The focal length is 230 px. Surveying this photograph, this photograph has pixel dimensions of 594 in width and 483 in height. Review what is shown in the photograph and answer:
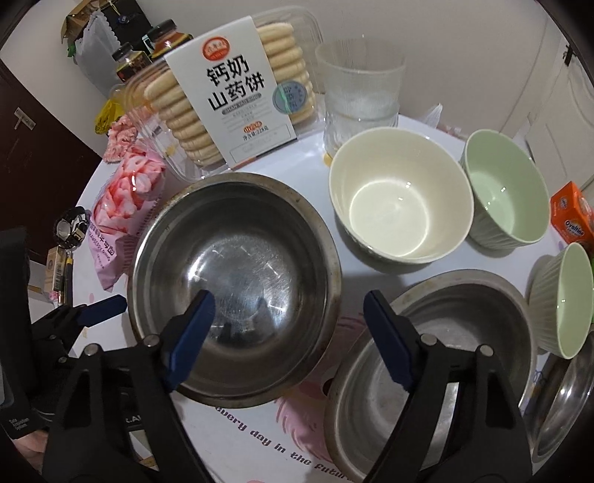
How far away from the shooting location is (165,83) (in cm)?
15.6

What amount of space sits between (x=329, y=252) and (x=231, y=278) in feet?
0.32

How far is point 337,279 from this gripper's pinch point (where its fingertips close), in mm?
32

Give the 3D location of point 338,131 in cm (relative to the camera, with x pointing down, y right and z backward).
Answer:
(-10.0, 4.7, -19.9)

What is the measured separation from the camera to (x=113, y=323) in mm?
220

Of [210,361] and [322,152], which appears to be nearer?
[210,361]

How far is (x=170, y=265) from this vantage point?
0.625 feet

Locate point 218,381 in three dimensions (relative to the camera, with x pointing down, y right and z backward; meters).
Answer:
(0.110, -0.054, -0.143)

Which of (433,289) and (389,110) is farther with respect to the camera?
(389,110)

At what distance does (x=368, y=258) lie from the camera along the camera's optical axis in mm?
196

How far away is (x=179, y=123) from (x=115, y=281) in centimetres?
18.6

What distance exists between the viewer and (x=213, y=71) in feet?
0.53

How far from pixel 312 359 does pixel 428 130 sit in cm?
28.5

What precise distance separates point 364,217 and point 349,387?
14.9cm

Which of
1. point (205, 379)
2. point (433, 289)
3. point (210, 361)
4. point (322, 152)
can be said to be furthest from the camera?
point (322, 152)

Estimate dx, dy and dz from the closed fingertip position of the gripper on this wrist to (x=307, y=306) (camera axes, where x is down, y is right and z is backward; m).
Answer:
(0.016, 0.012, -0.037)

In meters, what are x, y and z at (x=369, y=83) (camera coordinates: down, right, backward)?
(-0.121, 0.064, -0.144)

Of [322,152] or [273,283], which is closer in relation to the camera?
[273,283]

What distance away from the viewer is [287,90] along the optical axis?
0.685ft

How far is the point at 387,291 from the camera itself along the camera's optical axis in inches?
7.18

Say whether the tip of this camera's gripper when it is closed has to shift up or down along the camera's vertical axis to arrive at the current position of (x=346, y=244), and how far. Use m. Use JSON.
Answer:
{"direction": "up", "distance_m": 0.029}

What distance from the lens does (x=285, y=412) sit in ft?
0.50

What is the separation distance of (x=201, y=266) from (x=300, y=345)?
11.7cm

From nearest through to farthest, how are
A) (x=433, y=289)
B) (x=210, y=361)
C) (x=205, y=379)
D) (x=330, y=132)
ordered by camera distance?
(x=433, y=289) < (x=205, y=379) < (x=210, y=361) < (x=330, y=132)

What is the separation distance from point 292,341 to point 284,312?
28 mm

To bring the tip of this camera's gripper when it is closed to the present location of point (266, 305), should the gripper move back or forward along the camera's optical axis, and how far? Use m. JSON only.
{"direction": "forward", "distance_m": 0.058}

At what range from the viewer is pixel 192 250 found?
0.20 meters
